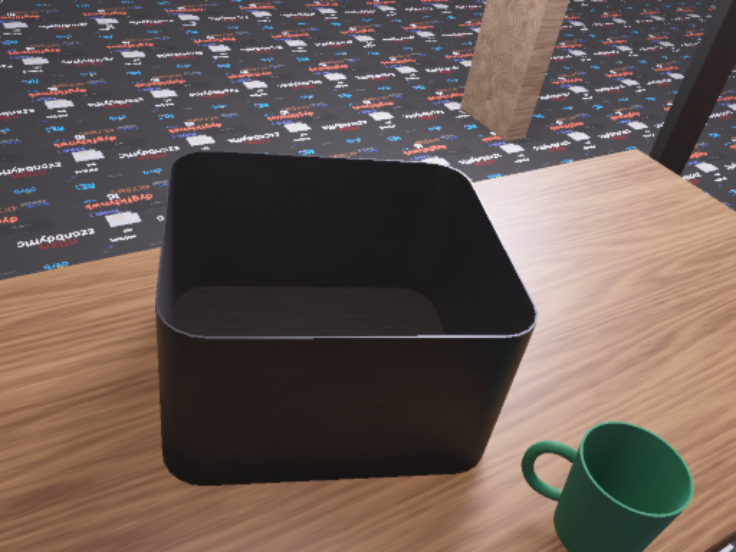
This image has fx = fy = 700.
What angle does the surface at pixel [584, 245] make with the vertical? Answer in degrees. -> 90°
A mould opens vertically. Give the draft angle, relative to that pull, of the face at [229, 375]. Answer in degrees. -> 0°
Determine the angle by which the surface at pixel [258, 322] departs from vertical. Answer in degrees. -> 90°
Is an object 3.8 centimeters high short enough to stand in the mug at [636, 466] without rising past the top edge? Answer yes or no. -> Yes
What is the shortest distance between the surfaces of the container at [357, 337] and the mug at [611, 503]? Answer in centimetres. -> 3.3 centimeters
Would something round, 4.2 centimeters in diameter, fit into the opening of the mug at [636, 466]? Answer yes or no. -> Yes
